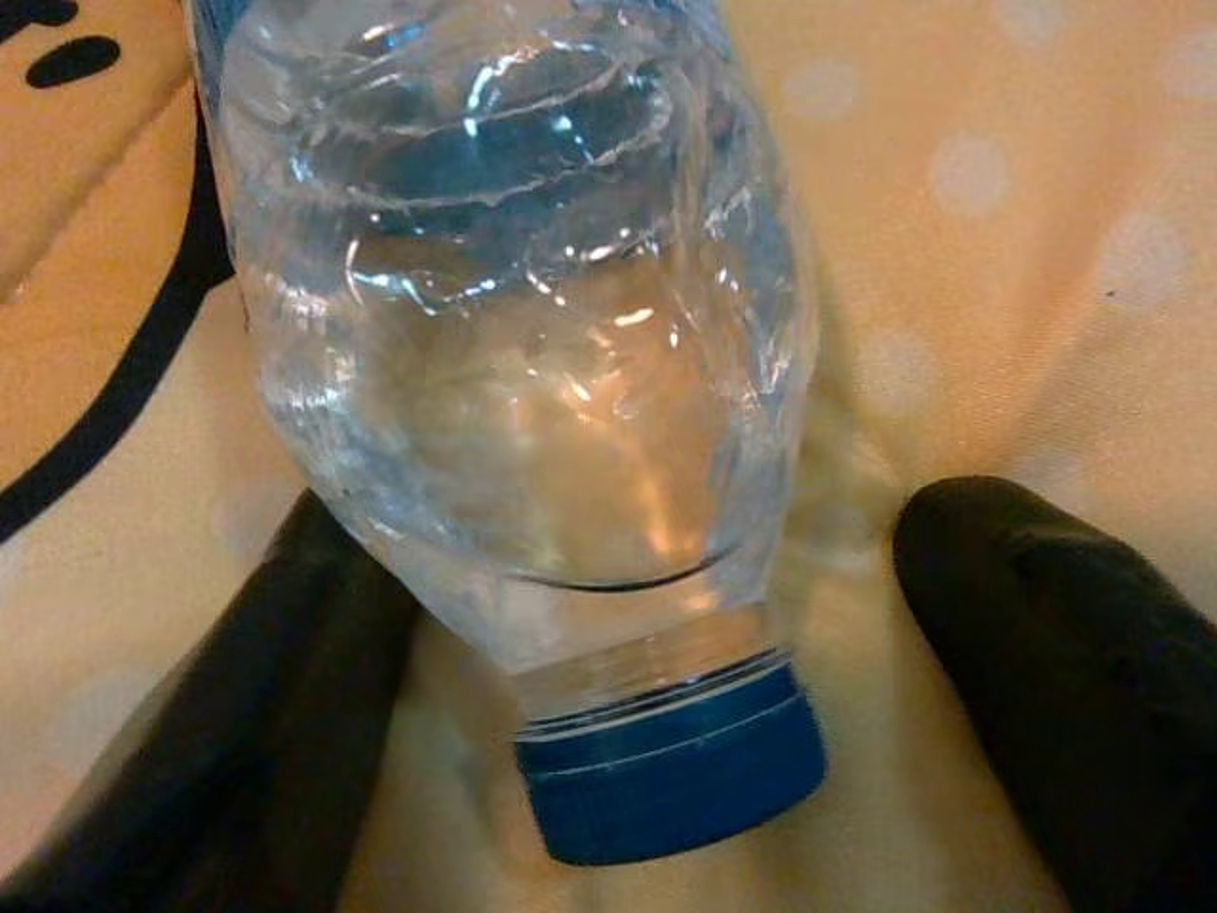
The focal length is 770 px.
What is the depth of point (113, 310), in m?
0.101
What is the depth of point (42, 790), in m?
0.079
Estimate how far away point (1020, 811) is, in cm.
8.2
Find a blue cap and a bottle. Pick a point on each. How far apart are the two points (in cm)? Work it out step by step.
Blue cap: pixel (653, 784), depth ~ 6.9 cm
Bottle: pixel (525, 286), depth ~ 7.9 cm
Difference in the image plane ~ 4.8 cm
Depth difference = 7.9 - 6.9 = 1.0 cm
Straight-line distance = sqrt(difference in the image plane**2 + depth difference**2) = sqrt(4.8**2 + 1.0**2) = 4.9 cm
